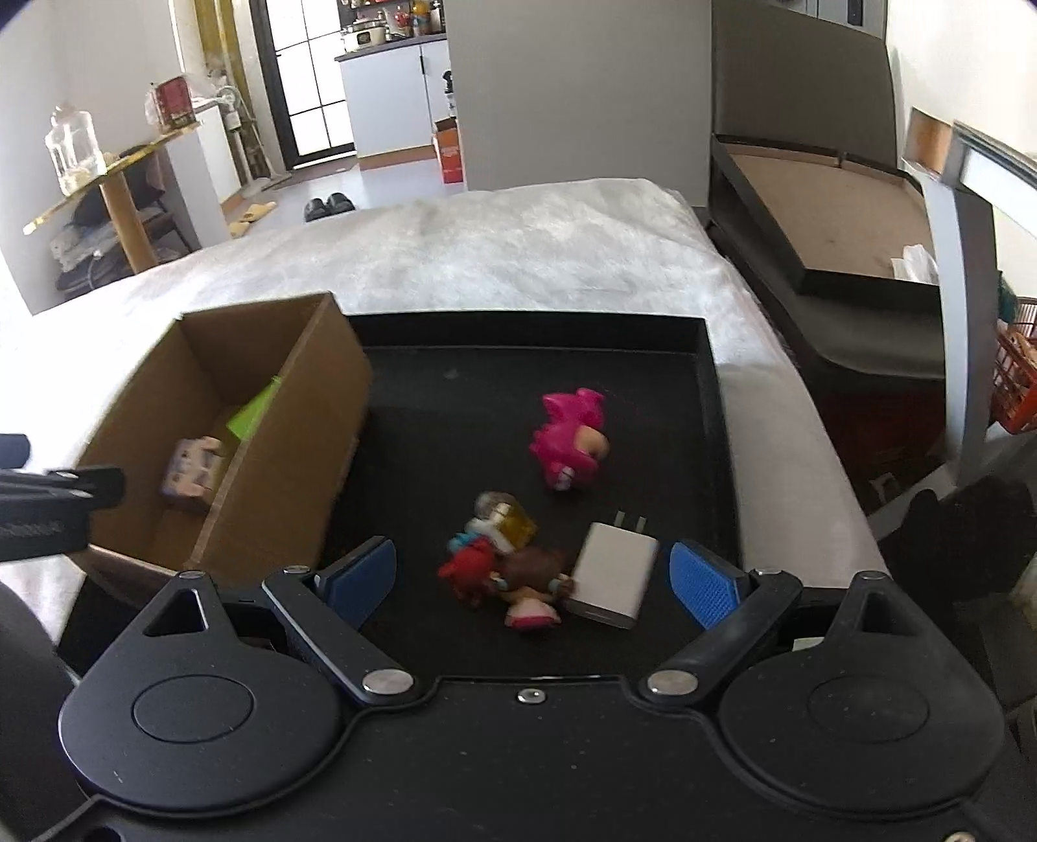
[request] In image coordinates where y increases downward, which object has the smaller y value: the white charger or the pink toy?
a. the white charger
b. the pink toy
[reply] b
[request] With the camera held level facing south, which way from centre lies the black tray at [713, 402], west or east?
a. west
b. east
[reply] a
[request] Reading the photo as a north-up map, which of the pink toy or the white charger would you reach first when walking in from its northern edge?
a. the white charger
b. the pink toy
[reply] b
